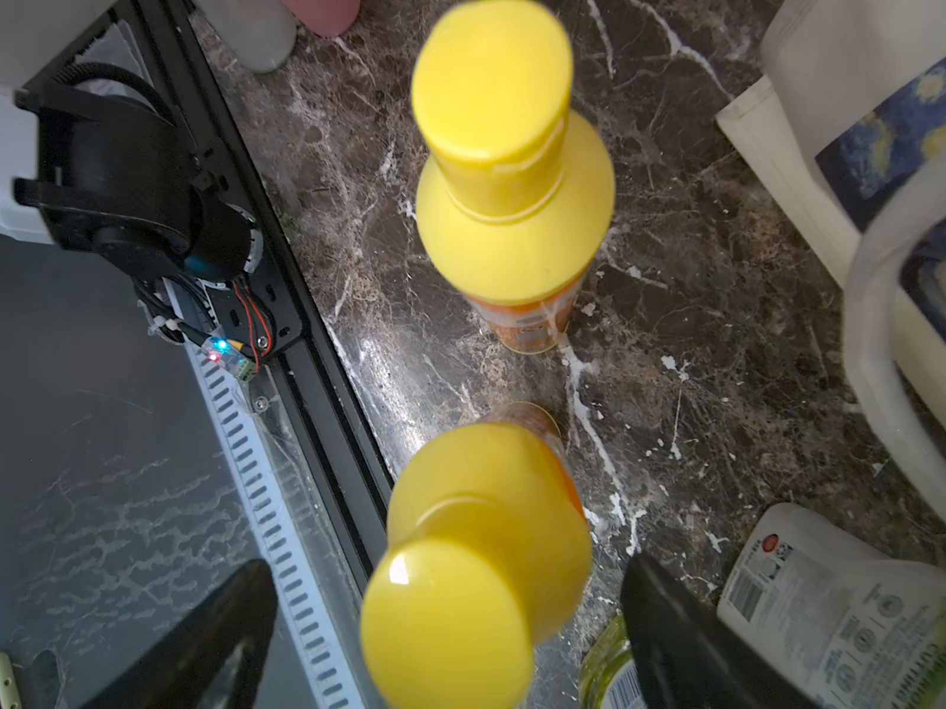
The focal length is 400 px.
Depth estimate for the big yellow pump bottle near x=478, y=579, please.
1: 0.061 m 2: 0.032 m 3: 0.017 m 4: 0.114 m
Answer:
1
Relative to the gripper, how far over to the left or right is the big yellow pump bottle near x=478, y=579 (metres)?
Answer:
Right: 0.004 m.
